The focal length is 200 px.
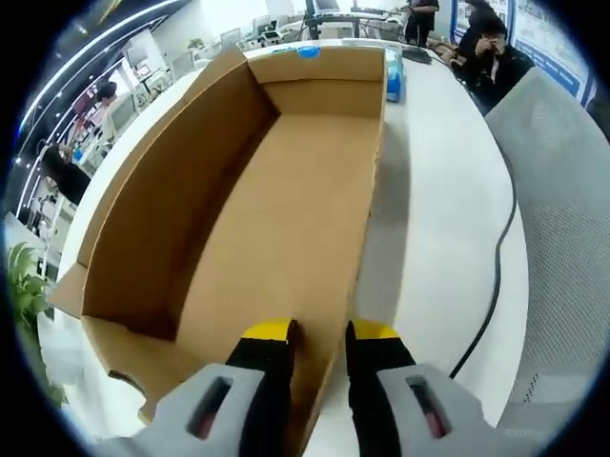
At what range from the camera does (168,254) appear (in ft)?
0.433

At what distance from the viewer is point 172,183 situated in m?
0.126

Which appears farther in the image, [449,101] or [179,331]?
[449,101]

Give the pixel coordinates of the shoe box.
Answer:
(287,200)

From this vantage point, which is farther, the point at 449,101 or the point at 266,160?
the point at 449,101

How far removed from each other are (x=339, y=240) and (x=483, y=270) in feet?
0.399

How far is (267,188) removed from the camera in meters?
0.173

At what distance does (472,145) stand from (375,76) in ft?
0.465

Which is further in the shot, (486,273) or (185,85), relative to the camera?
(185,85)

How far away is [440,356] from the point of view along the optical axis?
0.098 meters

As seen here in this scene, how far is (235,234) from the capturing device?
0.157 metres

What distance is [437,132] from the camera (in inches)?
7.28

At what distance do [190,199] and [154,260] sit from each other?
0.060 meters

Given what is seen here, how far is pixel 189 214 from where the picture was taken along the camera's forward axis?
0.148 metres

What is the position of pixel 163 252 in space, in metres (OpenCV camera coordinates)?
(-0.123, 0.017, 0.127)

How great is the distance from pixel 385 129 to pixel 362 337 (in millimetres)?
204

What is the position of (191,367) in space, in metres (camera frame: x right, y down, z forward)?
(-0.100, 0.108, 0.109)

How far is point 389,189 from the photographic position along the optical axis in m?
0.158

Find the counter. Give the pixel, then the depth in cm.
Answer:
[438, 190], 15.2 cm
